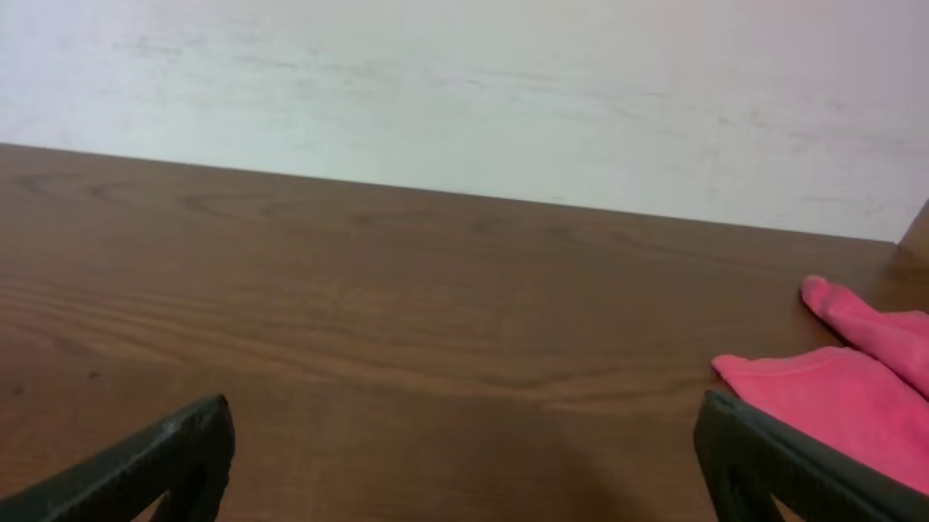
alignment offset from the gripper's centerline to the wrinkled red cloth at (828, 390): 281 millimetres to the right, 170 millimetres down.
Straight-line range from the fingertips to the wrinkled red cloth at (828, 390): 392 millimetres.
